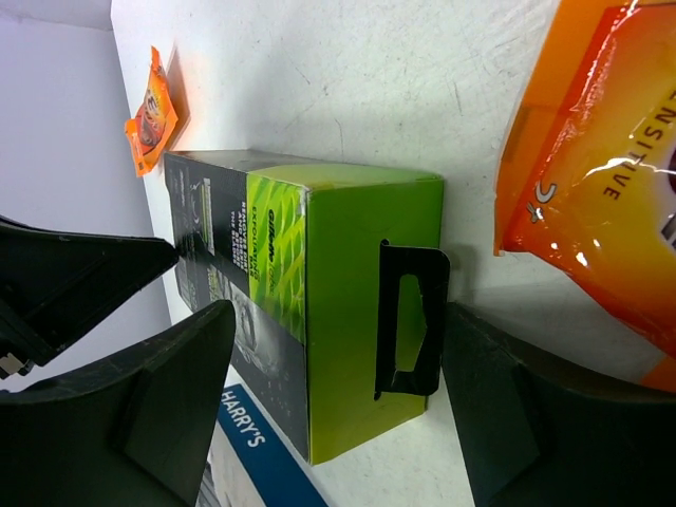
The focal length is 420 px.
Please report the distance between the lens and the spot at pixel [24, 378]. I need it in cm. 57.3
How far would I have to move to get from the spot at pixel [127, 271] to the spot at pixel [514, 464] in a straight line? I need it in cm. 21.6
Length of the straight line joining the spot at pixel [548, 334] and the spot at pixel [120, 156]? I need it in cm. 72.3
What's the z-distance of the spot at pixel [120, 156] from the camera? I need it in cm. 68.2
What's the distance to the spot at pixel [548, 334] from the camera position? I need it in cm. 11.9
